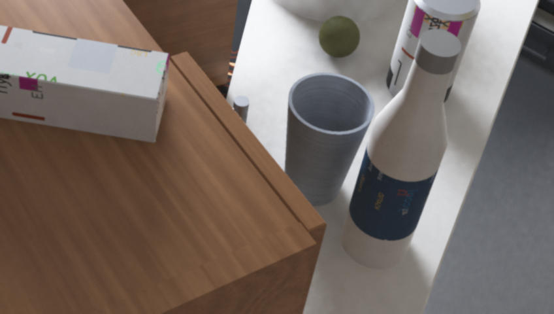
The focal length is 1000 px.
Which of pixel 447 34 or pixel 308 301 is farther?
pixel 308 301

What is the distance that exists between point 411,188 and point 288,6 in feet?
1.185

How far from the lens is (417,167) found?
2.496ft

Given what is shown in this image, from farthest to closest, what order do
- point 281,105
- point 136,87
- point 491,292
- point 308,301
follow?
point 491,292 → point 281,105 → point 308,301 → point 136,87

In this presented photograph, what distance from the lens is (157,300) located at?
1.738 feet

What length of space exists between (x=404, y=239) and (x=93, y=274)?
362 millimetres

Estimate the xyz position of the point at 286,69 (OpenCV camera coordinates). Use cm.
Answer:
(1.0, -8.9, 101.4)

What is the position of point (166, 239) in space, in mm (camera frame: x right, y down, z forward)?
(-62, 46, 559)

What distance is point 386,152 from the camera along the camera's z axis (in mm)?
760

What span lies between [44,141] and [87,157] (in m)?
0.029

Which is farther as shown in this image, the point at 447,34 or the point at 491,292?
the point at 491,292

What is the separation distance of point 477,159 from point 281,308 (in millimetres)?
415

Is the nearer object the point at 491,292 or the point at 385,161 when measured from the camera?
the point at 385,161

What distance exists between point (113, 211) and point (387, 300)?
0.338 metres

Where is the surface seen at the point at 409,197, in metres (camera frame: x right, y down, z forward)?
(0.105, 0.032, 0.788)

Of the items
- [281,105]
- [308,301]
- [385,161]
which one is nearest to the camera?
[385,161]

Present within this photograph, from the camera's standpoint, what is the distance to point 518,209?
210.1 centimetres

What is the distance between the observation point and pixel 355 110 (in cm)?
86.7

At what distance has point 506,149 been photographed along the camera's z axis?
221.8 centimetres

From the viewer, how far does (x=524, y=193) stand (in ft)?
6.998

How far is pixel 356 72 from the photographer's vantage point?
1.025 metres

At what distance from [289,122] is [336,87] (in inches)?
2.30

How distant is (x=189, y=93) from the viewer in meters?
0.640
